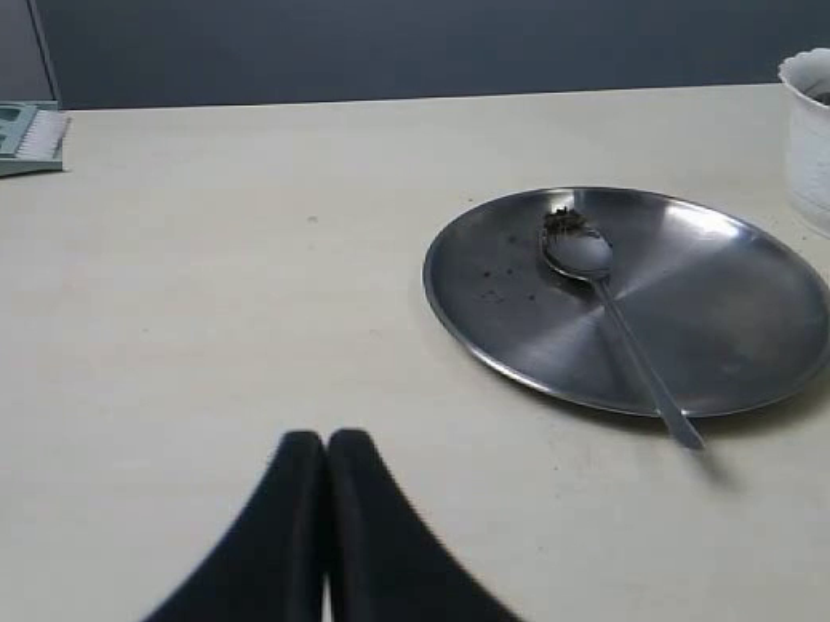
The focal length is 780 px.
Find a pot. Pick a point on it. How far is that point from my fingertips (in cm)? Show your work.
Where the fingertips would meet: pixel (326, 490), depth ≈ 12.0 cm
Pot: pixel (811, 131), depth ≈ 43.8 cm
Forward = object depth − fingertip depth = 43.8 − 12.0 = 31.8 cm
Right of the fingertips ≈ 27.1 cm
Down from the fingertips ≈ -11.4 cm
Total distance = √(forward² + right² + down²) = √(31.8² + 27.1² + (-11.4)²) = 43.3 cm
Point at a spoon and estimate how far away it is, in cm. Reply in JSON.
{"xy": [658, 392], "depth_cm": 34.6}
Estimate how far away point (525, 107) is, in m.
0.643
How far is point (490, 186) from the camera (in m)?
0.540
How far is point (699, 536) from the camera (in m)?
0.307
